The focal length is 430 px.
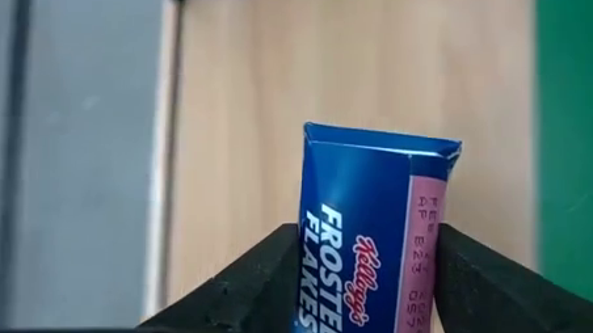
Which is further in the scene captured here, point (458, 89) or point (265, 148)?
point (265, 148)

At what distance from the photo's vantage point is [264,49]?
242 millimetres

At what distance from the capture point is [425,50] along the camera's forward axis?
8.53 inches

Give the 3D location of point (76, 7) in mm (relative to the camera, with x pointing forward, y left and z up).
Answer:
(1244, 620, 452)

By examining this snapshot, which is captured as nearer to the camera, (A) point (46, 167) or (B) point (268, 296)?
(B) point (268, 296)

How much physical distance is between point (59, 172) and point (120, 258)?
292 millimetres

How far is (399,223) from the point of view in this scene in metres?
0.09

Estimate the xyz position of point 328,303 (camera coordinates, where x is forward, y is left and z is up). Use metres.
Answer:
(0.097, -0.007, -0.031)

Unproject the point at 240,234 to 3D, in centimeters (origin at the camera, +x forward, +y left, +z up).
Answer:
(23.6, 3.0, -3.7)

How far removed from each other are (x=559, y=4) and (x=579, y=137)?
0.08 metres

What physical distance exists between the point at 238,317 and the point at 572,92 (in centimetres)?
24.8

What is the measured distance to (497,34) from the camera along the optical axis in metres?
0.21

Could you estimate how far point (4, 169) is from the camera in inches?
49.26

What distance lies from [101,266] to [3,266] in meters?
0.30

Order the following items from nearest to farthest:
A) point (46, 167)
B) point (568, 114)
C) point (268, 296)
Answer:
point (268, 296) < point (568, 114) < point (46, 167)

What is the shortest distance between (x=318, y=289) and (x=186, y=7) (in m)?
0.21

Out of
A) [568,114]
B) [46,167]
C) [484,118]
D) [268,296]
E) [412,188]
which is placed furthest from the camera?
[46,167]

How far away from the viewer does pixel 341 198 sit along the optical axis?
0.10 meters

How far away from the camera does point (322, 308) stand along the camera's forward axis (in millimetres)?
97

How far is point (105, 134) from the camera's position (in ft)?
3.88

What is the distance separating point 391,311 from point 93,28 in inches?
52.48

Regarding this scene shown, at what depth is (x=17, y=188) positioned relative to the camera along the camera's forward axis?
4.038ft
